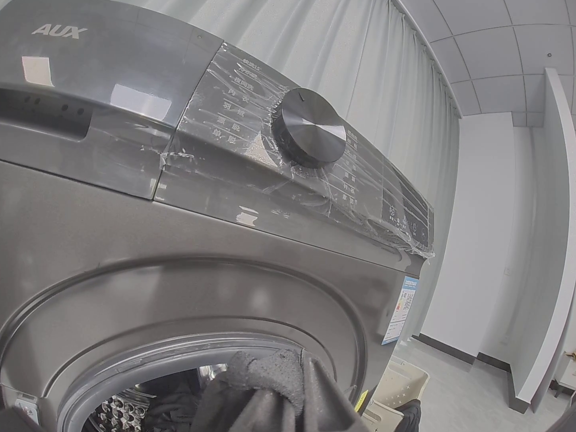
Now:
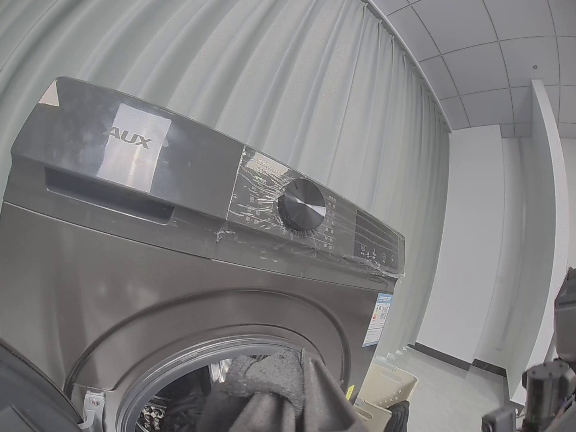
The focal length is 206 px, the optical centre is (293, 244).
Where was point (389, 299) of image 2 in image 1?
[414, 285]
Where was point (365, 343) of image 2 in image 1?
[386, 340]
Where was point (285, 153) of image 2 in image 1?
hidden
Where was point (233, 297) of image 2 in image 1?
[195, 272]
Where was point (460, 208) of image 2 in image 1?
[470, 196]
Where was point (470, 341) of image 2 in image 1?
[476, 334]
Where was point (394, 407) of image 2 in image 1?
[405, 408]
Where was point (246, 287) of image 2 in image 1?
[214, 254]
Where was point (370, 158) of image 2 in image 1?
[380, 135]
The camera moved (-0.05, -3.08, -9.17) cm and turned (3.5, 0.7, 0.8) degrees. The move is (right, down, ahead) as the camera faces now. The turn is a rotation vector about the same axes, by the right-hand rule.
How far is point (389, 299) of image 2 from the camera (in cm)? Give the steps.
Match in image 1: (414, 285)
Lens distortion: too large to triangulate
Depth: about 40.1 cm
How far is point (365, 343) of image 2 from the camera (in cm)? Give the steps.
Match in image 1: (386, 340)
Lens distortion: too large to triangulate
Depth: about 37.0 cm
